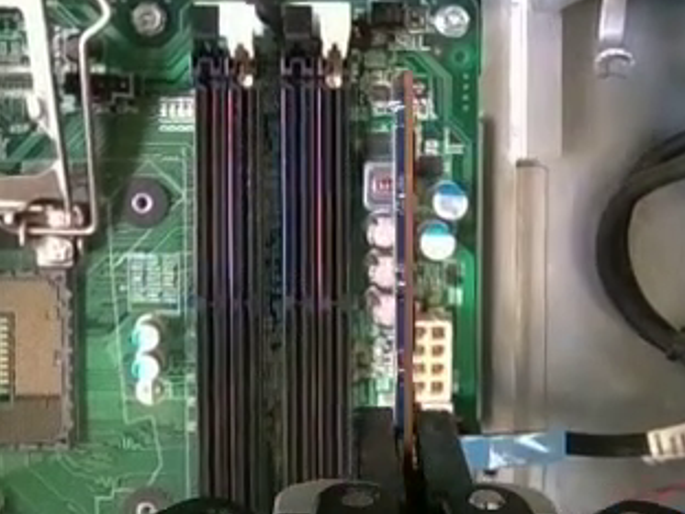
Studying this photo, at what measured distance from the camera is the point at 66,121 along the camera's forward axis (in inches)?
7.91

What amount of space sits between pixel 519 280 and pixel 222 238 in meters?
0.078

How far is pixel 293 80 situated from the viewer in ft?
0.648

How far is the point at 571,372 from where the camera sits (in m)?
0.234

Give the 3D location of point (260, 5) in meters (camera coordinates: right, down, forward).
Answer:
(-0.018, -0.056, 0.190)

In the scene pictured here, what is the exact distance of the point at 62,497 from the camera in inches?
8.52

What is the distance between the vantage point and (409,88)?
0.203 meters

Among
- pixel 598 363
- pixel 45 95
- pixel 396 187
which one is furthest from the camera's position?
pixel 598 363

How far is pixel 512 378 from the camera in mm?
230

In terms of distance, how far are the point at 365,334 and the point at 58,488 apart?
8.3cm

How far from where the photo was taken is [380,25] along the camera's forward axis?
0.658ft

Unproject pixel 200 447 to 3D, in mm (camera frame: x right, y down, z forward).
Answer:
(-33, 44, 210)

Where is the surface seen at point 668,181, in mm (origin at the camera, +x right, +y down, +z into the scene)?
(82, -19, 217)

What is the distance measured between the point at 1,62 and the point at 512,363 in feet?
0.484

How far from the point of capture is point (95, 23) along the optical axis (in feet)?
0.649

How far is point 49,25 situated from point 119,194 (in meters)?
0.044

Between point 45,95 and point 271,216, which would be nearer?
point 45,95

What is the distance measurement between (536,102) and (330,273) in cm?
6.7

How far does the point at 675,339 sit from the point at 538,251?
0.130ft

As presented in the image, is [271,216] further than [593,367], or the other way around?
[593,367]

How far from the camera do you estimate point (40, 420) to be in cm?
21.1

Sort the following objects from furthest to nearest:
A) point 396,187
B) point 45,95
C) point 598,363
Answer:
1. point 598,363
2. point 396,187
3. point 45,95

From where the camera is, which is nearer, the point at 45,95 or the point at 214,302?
the point at 45,95
